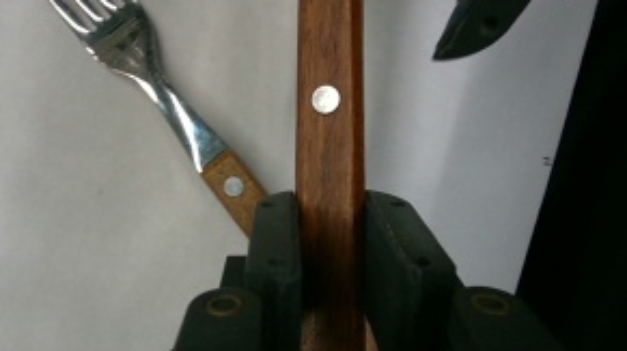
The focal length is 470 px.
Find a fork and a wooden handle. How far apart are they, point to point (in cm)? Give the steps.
Fork: at (95, 5), depth ≈ 16.2 cm
Wooden handle: at (330, 57), depth ≈ 8.5 cm
Offset across the image ≈ 8.6 cm
Depth offset = 16.2 − 8.5 = 7.7 cm
Straight-line distance = √(offset across the image² + depth offset²) = √(8.6² + 7.7²) = 11.5 cm
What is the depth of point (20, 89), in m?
0.165
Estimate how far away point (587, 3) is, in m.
0.150
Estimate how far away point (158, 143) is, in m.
0.161
